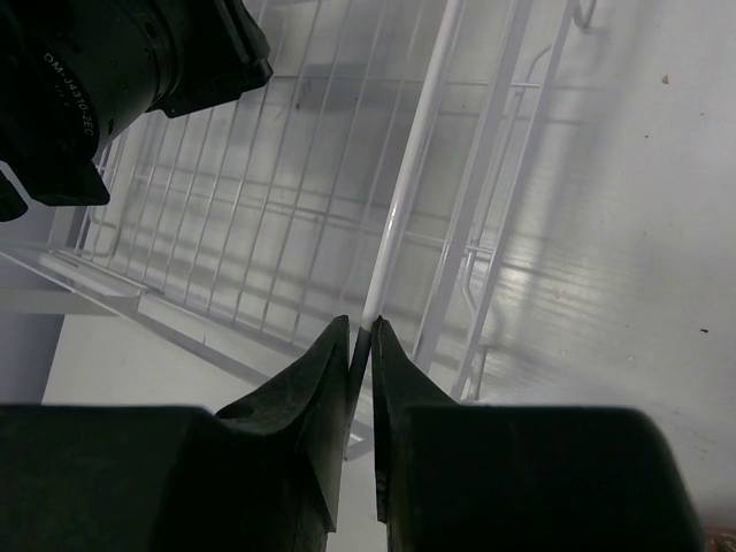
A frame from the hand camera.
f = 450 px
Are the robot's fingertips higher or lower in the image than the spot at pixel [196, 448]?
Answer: In the image, the robot's fingertips appear higher than the spot at pixel [196, 448].
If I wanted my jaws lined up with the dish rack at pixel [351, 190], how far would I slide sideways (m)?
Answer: 0.014 m left, roughly.
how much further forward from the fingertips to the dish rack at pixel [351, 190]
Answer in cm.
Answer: Looks like 16.5 cm.
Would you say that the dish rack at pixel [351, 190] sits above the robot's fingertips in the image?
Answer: Yes.
